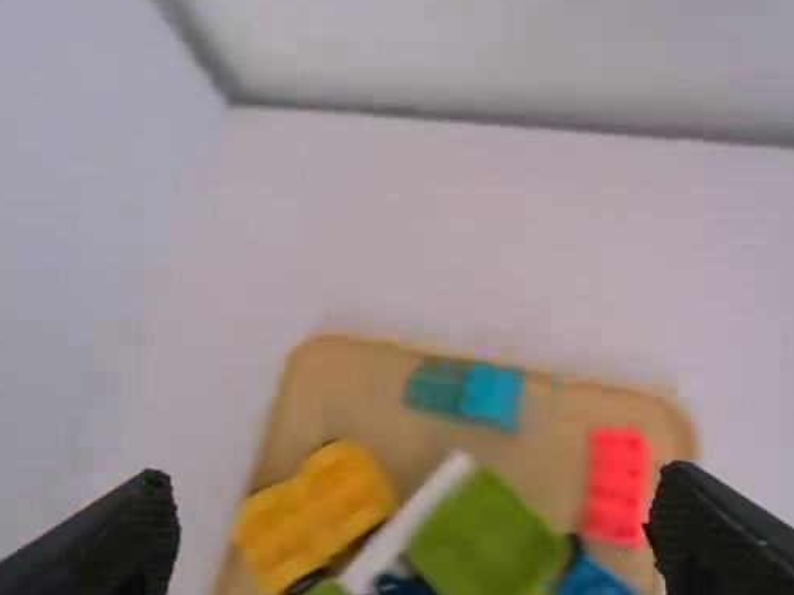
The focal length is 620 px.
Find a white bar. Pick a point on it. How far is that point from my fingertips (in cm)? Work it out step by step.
Where the fingertips would meet: pixel (415, 500), depth ≈ 9.5 cm
White bar: pixel (415, 525), depth ≈ 34.1 cm
Ahead = object depth - fingertip depth = 34.1 - 9.5 = 24.6 cm
Right of the fingertips ≈ 0.1 cm
Down from the fingertips ≈ 10.4 cm
Straight-line distance = √(ahead² + right² + down²) = √(24.6² + 0.1² + 10.4²) = 26.7 cm
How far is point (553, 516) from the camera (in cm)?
36.6
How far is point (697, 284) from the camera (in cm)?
40.9
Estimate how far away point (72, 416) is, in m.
0.422
